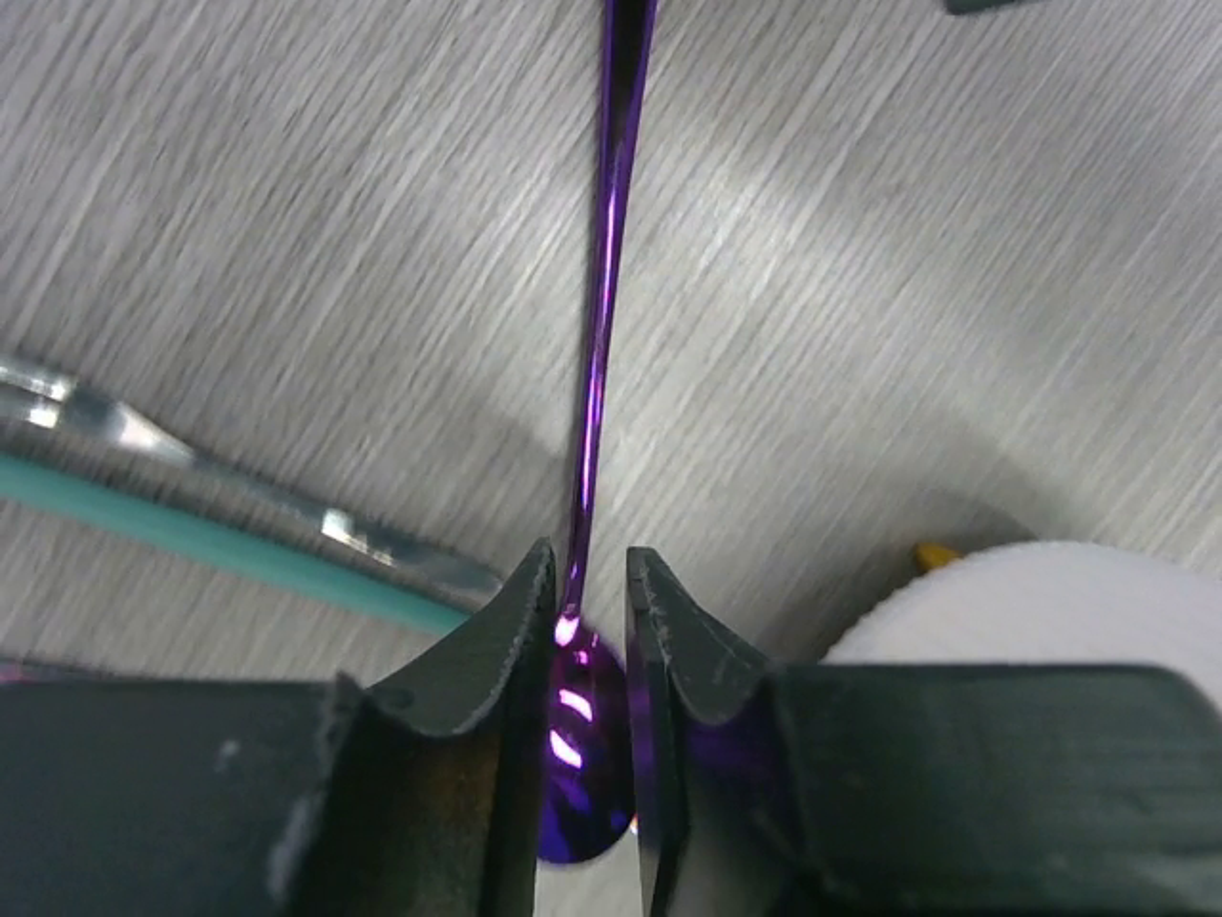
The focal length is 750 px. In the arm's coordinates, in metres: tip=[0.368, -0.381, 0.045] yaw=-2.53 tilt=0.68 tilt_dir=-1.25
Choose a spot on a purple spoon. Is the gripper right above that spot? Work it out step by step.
Purple spoon: at (587, 791)
Spot straight below the gripper: (572, 518)
Error right in the image: about -0.001 m
Error up in the image: about -0.059 m
Image right, in the arm's axes = (cos(yaw), sin(yaw)) = (cos(-2.53), sin(-2.53)) = (-0.819, -0.574)
Image up, in the arm's axes = (-sin(yaw), cos(yaw)) = (0.574, -0.819)
Move = error right * image right + error up * image up = -0.001 * (-0.819, -0.574) + (-0.059) * (0.574, -0.819) = (-0.033, 0.049) m
New position = tip + move = (0.368, -0.381) + (-0.033, 0.049) = (0.335, -0.332) m
Distance to move = sqrt((-0.033)^2 + 0.049^2) = 0.059 m
Lined up (within 0.02 m)? 0.059 >= 0.02, so no
